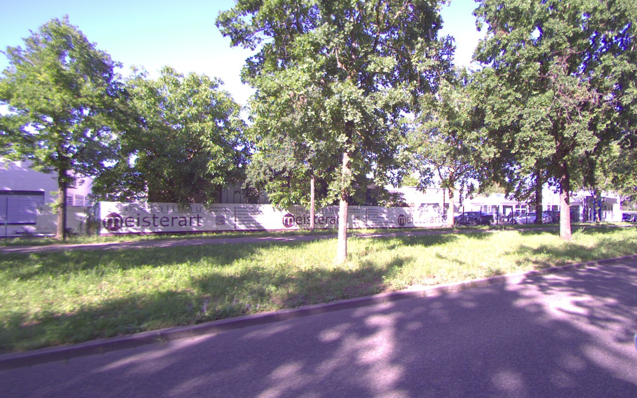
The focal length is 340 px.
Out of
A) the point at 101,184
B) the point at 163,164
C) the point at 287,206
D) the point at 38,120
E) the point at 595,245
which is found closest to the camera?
the point at 595,245

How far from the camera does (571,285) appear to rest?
671 centimetres

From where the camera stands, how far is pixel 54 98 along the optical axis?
12573 mm

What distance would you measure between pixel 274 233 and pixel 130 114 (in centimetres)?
838

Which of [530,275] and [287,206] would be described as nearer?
[530,275]

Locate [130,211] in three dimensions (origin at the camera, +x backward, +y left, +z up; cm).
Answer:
(-1829, 1012, -64)

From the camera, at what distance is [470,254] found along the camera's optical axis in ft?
31.8

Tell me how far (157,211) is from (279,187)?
25.0 ft

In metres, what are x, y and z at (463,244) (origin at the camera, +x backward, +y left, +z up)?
(-12.23, -5.28, -1.62)

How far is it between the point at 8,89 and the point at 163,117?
7630 mm

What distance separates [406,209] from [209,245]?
19.9 metres

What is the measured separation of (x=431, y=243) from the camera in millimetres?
12607

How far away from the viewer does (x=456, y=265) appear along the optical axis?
25.7 feet

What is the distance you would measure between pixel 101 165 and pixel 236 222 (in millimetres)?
7638

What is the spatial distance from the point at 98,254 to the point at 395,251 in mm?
8297

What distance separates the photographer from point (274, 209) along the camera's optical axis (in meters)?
22.1

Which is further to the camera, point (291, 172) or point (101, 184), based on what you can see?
point (291, 172)

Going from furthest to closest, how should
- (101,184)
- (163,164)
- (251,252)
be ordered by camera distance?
(101,184)
(163,164)
(251,252)

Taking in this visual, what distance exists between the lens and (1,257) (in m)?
8.55

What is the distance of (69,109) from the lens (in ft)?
43.8

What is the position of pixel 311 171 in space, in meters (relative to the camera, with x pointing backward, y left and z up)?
(-20.31, 0.40, 1.56)

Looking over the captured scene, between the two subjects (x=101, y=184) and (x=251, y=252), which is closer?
(x=251, y=252)

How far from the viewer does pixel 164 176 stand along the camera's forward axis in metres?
20.8
